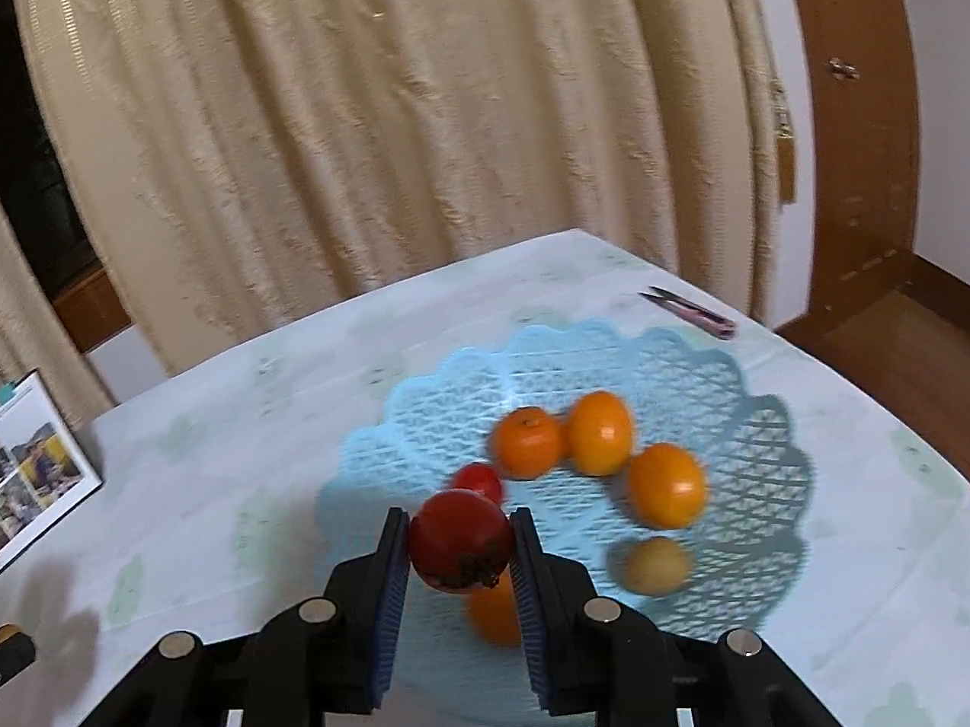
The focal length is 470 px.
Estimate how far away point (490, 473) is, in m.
0.234
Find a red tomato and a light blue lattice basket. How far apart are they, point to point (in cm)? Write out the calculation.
Red tomato: at (462, 540), depth ≈ 10.9 cm
Light blue lattice basket: at (686, 396), depth ≈ 22.4 cm
Offset across the image ≈ 12.5 cm
Depth offset = 22.4 - 10.9 = 11.5 cm
Straight-line distance = √(offset across the image² + depth offset²) = √(12.5² + 11.5²) = 17.0 cm
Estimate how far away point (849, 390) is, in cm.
22.5
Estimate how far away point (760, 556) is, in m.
0.146
